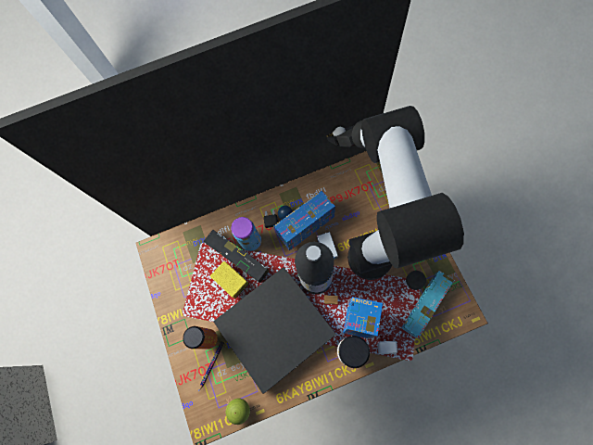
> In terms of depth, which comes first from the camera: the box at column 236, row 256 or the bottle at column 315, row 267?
The bottle, it seems.
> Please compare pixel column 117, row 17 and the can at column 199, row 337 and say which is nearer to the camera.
Should be the can at column 199, row 337.
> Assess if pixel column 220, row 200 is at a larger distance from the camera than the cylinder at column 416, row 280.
yes
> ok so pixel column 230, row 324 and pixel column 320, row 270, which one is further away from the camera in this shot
Pixel column 230, row 324 is more distant.
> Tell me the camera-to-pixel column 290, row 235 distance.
Around 1088 mm.
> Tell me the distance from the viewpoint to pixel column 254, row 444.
About 1706 mm from the camera.
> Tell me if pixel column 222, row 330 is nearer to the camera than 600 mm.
no
